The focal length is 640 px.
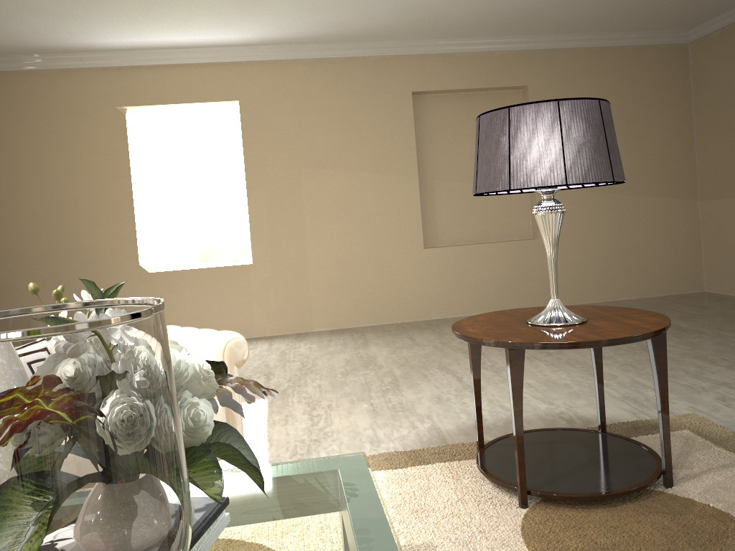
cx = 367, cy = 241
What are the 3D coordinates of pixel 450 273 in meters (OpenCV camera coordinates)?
(0.71, 0.28, 5.45)

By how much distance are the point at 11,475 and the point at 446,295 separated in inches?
199

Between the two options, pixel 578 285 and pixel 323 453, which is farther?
pixel 578 285

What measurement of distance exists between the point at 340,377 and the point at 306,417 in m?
0.73

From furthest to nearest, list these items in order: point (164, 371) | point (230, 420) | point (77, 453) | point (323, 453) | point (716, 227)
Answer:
point (716, 227), point (323, 453), point (230, 420), point (164, 371), point (77, 453)

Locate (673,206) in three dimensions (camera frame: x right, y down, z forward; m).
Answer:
(2.75, -0.31, 5.72)

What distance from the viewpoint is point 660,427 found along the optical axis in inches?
75.0

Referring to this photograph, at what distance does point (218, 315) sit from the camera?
204 inches

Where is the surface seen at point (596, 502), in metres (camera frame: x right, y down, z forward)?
(0.67, 0.76, 1.84)

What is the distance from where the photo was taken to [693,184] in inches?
226

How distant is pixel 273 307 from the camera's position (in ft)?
17.2

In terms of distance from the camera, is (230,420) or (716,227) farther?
(716,227)

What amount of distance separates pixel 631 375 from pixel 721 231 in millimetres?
2973

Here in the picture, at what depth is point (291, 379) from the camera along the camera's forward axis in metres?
3.70

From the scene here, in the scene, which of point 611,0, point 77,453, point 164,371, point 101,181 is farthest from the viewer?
point 101,181

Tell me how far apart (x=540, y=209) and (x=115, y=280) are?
4.01 meters

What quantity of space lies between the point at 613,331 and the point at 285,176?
377 centimetres

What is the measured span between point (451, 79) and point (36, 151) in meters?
3.40

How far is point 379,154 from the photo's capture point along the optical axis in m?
5.34

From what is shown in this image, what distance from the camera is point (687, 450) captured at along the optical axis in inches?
85.4

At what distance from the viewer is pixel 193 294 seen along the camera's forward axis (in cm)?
516

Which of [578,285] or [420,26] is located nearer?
[420,26]

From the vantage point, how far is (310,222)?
528 centimetres
